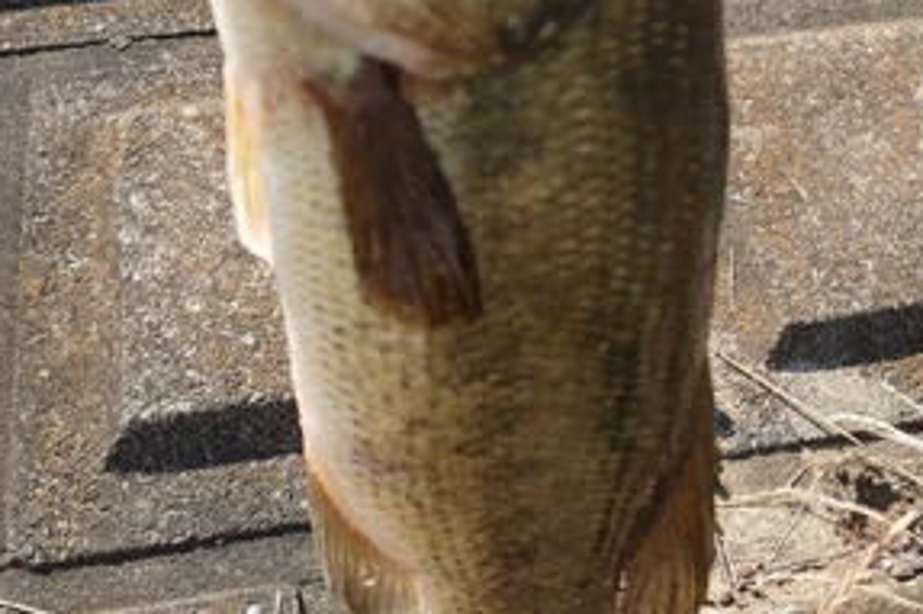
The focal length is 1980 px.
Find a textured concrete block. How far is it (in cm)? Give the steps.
Location: (139, 329)
Edges: (120, 72), (159, 541)
Apparent size = √((159 − 120)² + (541 − 72)²) = 471 px
Physical size ≈ 29.0 cm
Depth = focal length × physical size ÷ apparent size = 1980 × 29.0 ÷ 471 = 121.9 cm
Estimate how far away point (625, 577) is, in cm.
86.1
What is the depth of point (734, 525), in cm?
118.6
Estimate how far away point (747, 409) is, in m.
1.234
